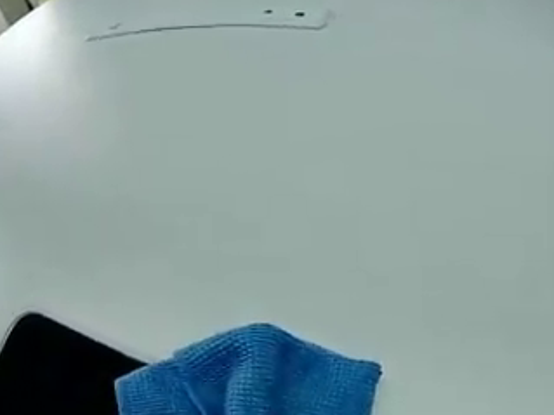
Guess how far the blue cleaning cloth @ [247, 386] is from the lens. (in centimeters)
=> 10.6
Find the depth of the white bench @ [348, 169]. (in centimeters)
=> 20.3
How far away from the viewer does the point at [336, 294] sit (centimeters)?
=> 15.7
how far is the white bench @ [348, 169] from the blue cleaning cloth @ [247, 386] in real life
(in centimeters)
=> 13.4
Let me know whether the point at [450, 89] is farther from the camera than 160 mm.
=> Yes.
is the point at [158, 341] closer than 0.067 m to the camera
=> No.
